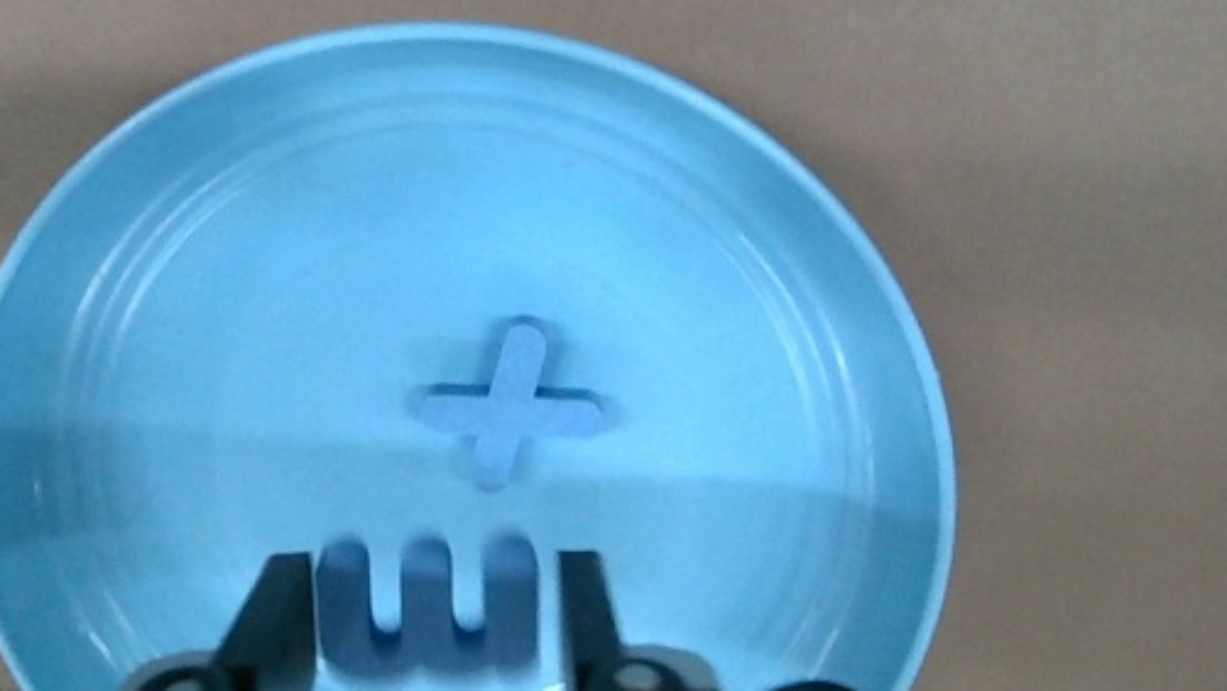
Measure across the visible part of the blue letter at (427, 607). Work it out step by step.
True span ≈ 2.9 cm
Edge pixels: (423, 537), (432, 674)
Span in the image = √((432 - 423)² + (674 - 537)²) = 137 px
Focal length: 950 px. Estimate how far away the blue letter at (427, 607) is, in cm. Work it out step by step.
Distance from the camera = focal length × true span / span in the image = 950 × 2.9 / 137 = 20.1 cm
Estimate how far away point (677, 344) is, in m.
0.200
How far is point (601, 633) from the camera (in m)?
0.129
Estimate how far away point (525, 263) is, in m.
0.199
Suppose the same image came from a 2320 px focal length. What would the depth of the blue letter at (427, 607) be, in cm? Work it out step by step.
Distance from the camera = focal length × true span / span in the image = 2320 × 2.9 / 137 = 49.1 cm
